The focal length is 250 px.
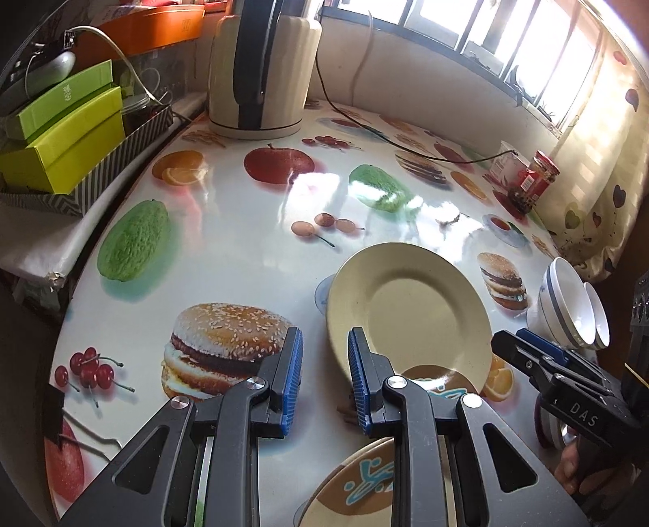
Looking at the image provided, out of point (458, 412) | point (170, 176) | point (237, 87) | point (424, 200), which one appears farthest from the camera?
point (424, 200)

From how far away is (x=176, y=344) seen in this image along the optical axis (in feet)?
0.463

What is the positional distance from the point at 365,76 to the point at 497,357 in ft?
1.776

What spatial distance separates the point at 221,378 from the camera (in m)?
0.138

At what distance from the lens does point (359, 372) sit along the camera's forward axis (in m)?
0.084

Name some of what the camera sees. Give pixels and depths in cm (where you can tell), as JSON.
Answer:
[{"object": "electric kettle", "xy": [264, 69]}, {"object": "brown patterned plate", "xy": [438, 381], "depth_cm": 15.3}, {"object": "plain cream plate", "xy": [410, 312], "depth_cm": 18.5}, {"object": "striped basket", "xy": [101, 178]}]

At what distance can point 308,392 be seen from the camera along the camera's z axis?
145 mm

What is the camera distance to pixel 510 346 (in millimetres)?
129

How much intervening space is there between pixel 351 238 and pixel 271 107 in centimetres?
20.1

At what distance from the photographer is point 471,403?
6.0cm

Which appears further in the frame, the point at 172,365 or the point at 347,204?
the point at 347,204

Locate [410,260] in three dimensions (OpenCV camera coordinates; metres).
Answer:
(0.076, -0.010, 0.205)

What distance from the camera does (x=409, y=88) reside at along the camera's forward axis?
412 mm

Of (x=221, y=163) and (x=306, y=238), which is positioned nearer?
(x=306, y=238)

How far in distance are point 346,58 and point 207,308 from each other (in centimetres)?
51.9

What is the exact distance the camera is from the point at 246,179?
0.240 meters

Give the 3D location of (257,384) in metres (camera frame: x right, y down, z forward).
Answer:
(-0.022, 0.039, 0.078)

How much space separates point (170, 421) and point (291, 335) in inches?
2.64
